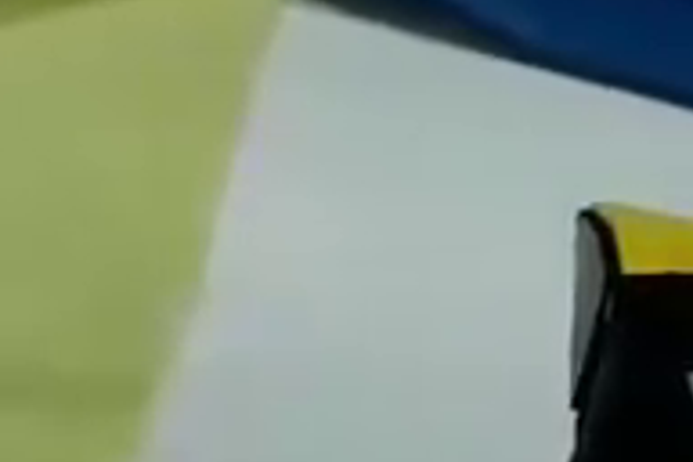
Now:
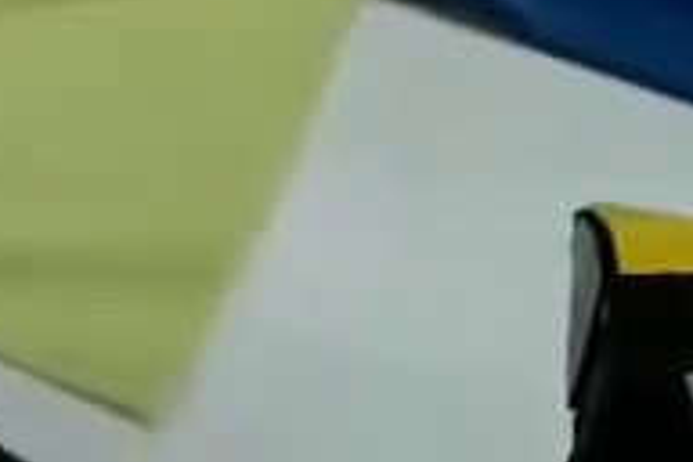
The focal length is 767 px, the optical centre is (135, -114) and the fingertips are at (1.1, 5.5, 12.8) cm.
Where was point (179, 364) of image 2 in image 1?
out of view
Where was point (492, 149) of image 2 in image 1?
[450, 174]
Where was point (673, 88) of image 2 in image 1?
[657, 89]
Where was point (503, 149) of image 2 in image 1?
[462, 173]
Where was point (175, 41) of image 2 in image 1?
[58, 80]
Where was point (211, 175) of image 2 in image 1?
[115, 253]
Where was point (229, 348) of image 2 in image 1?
[162, 457]
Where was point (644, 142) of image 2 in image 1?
[629, 152]
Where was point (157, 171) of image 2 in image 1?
[50, 251]
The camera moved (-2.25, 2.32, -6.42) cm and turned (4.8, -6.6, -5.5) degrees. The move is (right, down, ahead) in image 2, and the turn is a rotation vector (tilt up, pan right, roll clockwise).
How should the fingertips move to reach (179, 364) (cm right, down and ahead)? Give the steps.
Same point in image 1: out of view, so can't triangulate
Depth ≈ 21.3 cm
Right of the camera ≈ 1.4 cm
Down from the camera ≈ 15.5 cm
From the fingertips = (right, down, depth) - fingertips = (1.4, 15.5, 21.3) - (1.1, 5.5, 12.8) = (0.3, 10.0, 8.5) cm
If I closed now, would that point be between the fingertips? no
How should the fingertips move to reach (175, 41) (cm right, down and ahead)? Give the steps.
Same point in image 1: (58, 80)
Lens distortion: small
Corrected for the turn = (58, 80) rotated by (-4.8, 6.6, 5.5) degrees = (124, 144)
Parallax in y = 144 - 41 = 103 px
Pixels from centre = 144 - (-114) = 258 px
Depth = (focal length × move down - pixels from centre × move ahead) / parallax = (767 × 2.32 - 258 × (-6.42)) / 103 = (1779.44 - (-1656.36)) / 103 = 3435.8 / 103 = 33.4 cm
Right of the camera ≈ 1.8 cm
Down from the camera ≈ 6.9 cm
From the fingertips = (right, down, depth) - fingertips = (1.8, 6.9, 33.4) - (1.1, 5.5, 12.8) = (0.7, 1.4, 20.6) cm
If I closed now, would that point be between the fingertips? no
